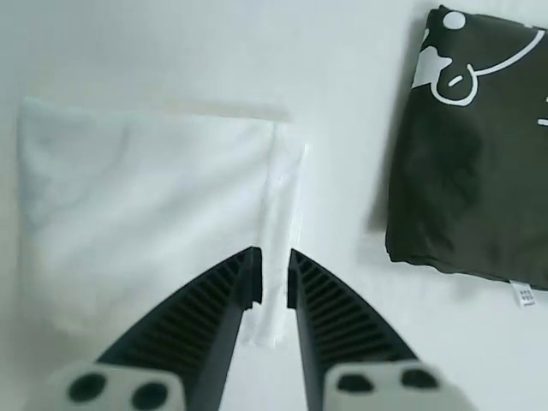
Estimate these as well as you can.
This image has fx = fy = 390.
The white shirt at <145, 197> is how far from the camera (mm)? around 239 millimetres
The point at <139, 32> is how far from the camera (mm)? around 223 millimetres
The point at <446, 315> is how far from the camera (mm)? around 255 millimetres
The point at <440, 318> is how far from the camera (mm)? around 255 millimetres
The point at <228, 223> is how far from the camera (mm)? around 242 millimetres
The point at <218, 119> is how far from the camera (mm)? around 232 millimetres
